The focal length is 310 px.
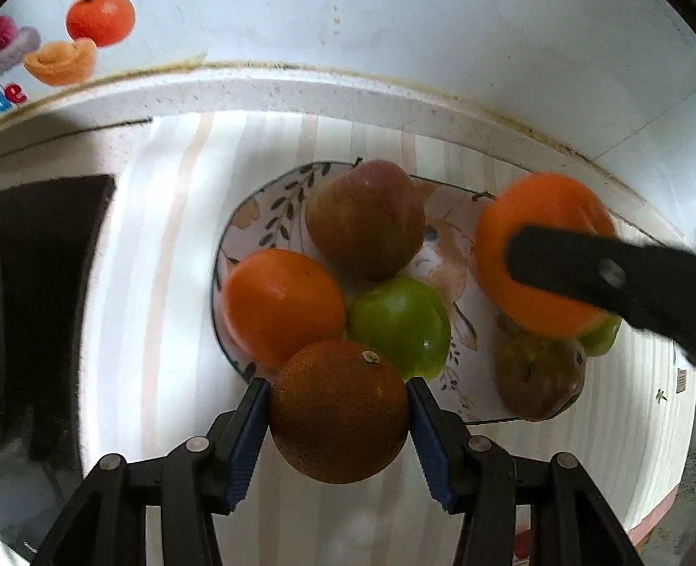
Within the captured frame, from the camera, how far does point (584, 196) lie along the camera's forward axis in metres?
0.084

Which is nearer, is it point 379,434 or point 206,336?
point 379,434

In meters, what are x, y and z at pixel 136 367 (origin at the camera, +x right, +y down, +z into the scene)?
(-0.138, 0.053, 0.163)

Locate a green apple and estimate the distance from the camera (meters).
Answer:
[400,326], 0.142 meters

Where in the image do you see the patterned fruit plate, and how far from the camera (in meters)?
[253, 207], 0.175 meters

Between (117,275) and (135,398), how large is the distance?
0.281ft

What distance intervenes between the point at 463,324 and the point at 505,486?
15.7 centimetres

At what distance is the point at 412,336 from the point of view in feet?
0.470

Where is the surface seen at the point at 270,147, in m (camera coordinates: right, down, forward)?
(-0.058, -0.103, 0.213)

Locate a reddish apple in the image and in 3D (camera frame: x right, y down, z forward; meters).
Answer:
(364, 217), at (0.008, -0.031, 0.144)

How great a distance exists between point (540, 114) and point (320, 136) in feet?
0.618

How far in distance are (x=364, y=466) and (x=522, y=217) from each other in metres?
0.104

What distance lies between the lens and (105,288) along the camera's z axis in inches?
6.64

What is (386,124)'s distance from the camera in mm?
231

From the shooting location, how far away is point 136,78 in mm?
162

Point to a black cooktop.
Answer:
[45, 273]

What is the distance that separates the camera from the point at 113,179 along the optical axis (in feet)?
0.606

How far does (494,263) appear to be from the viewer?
0.115 m

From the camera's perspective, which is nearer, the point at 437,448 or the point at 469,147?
the point at 437,448

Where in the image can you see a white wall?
[384,35]

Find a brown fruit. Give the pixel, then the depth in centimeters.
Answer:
(539, 379), 14.8 centimeters

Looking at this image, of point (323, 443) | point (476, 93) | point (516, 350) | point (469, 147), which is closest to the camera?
point (323, 443)

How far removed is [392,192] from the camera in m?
0.146
